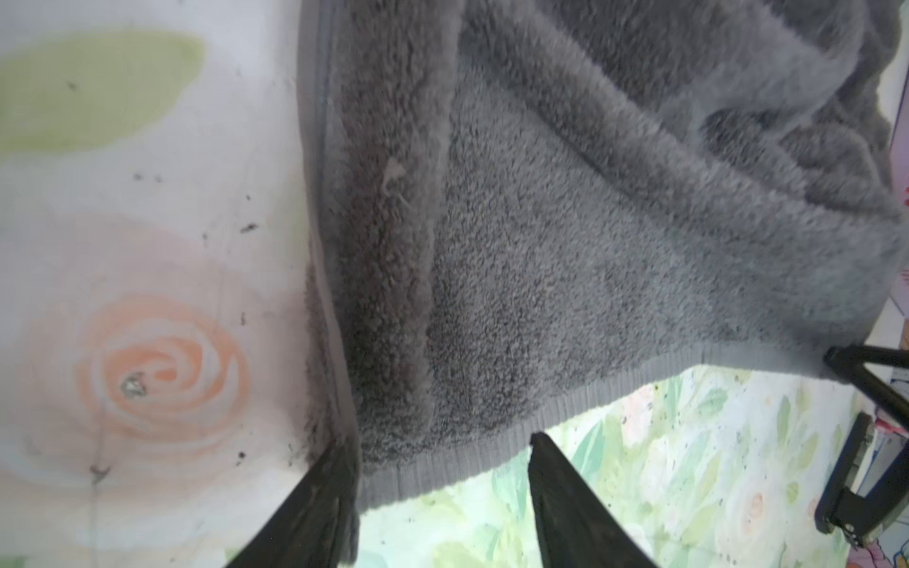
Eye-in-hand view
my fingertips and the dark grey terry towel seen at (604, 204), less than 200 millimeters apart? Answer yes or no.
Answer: yes
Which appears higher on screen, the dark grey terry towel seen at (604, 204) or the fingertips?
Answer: the dark grey terry towel seen at (604, 204)
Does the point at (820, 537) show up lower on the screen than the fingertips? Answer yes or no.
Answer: yes
